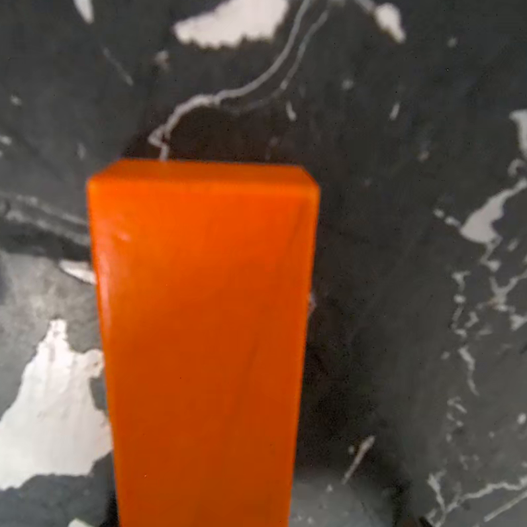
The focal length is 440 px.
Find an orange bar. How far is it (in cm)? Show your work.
Location: (169, 330)
Endpoints: (108, 408), (298, 408)
Size in pixels = 298 - 108 = 190 px
Physical size ≈ 2.8 cm
Distance from the camera = focal length · physical size / size in pixels = 440 · 2.8 / 190 = 6.5 cm
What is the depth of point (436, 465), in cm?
9.2
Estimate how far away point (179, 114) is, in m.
0.064
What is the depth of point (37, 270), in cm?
7.2
